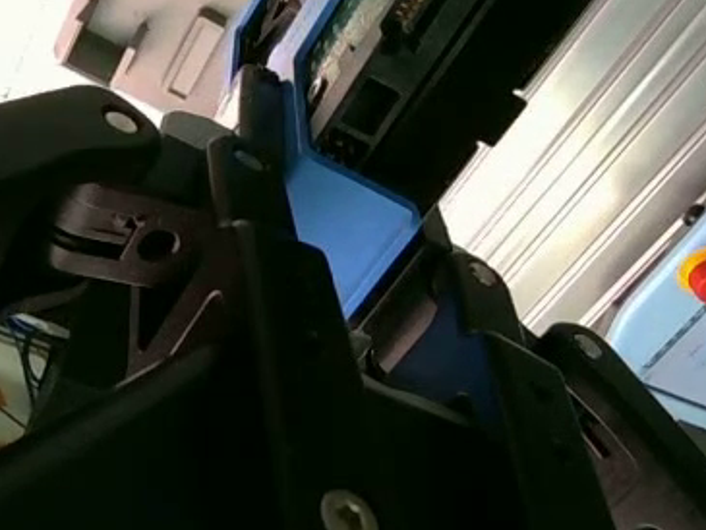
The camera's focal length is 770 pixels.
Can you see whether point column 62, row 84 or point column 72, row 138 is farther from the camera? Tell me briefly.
Point column 62, row 84, it's more distant.
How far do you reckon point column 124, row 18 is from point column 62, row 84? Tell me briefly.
Close to 6.7 centimetres.
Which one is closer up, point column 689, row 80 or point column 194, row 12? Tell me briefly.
The closer one is point column 194, row 12.
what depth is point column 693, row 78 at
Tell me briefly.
Approximately 51.1 centimetres.
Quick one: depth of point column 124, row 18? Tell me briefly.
Maybe 44.4 centimetres.
